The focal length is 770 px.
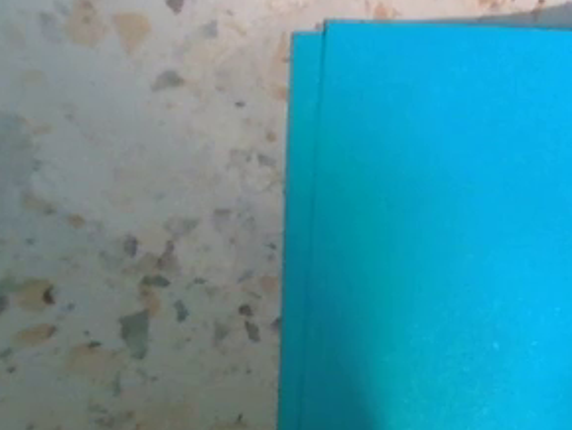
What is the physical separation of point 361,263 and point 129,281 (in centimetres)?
2.3

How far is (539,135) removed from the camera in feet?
0.259

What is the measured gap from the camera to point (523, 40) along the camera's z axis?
7.5 centimetres

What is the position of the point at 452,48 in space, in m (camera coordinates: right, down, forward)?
(0.016, -0.016, 0.072)

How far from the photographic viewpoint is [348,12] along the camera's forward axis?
0.222 feet

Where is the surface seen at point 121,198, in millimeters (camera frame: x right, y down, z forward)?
(-13, -1, 62)

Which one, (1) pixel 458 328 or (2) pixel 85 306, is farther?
(1) pixel 458 328

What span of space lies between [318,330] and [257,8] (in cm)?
3.1

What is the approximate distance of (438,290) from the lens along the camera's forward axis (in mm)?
80

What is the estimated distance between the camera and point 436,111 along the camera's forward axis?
0.073 meters

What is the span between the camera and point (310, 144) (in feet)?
0.228

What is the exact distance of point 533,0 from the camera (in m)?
0.079

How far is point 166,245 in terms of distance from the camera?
0.065 meters

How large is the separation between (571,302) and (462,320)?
0.016 metres

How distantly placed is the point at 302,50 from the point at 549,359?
0.051 metres

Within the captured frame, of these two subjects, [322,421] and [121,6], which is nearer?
[121,6]

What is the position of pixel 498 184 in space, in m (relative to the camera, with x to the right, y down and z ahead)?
(0.022, -0.003, 0.079)

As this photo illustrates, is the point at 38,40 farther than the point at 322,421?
No

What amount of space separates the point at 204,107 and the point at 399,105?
0.062ft

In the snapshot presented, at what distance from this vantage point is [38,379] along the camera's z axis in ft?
0.206

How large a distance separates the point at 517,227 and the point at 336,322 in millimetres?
23
